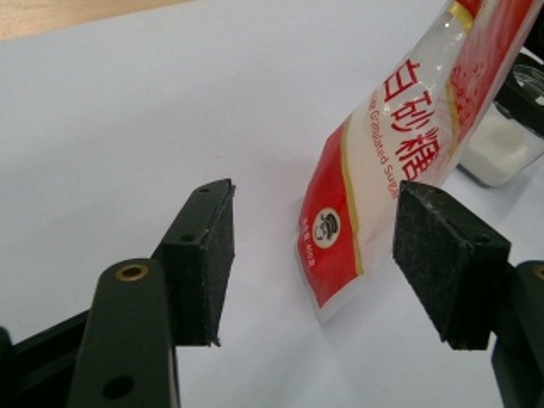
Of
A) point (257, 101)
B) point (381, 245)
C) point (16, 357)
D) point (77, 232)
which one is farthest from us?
point (257, 101)

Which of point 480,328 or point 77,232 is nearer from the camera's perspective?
point 480,328

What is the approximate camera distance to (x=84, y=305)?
0.611 feet

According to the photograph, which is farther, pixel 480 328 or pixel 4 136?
pixel 4 136

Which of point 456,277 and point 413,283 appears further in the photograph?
point 413,283

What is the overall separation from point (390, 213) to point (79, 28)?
0.278m

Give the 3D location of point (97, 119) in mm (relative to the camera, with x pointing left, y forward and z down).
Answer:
(117, 248, -56)

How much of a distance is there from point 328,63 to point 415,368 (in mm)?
277

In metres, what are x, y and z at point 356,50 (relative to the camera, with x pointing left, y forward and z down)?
(-0.089, 0.388, -0.163)

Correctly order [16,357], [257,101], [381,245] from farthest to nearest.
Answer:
[257,101] → [381,245] → [16,357]

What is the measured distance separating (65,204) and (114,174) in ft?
0.110

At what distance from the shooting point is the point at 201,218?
0.088 m

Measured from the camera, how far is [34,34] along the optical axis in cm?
27.5

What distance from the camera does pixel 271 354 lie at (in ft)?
0.649

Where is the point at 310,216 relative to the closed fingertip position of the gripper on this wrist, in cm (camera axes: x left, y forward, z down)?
(-1.1, 10.9, 0.6)

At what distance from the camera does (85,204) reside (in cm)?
21.4

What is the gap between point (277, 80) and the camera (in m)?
0.324

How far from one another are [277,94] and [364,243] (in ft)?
0.595

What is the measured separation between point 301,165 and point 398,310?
0.398 ft

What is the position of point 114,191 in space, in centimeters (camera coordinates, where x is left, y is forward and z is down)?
(9.5, 22.4, -0.8)

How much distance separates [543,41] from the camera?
30.5cm

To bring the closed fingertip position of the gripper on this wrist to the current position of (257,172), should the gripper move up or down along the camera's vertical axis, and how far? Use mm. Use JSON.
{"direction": "up", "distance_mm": 24}

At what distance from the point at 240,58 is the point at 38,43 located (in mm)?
153

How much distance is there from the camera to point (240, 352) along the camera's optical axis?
194mm

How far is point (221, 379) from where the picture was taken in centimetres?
18.4

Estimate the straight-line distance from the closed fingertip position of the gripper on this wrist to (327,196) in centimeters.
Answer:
10.1

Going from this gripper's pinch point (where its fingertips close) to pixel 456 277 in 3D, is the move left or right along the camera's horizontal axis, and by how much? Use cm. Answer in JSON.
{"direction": "right", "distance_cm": 2.6}
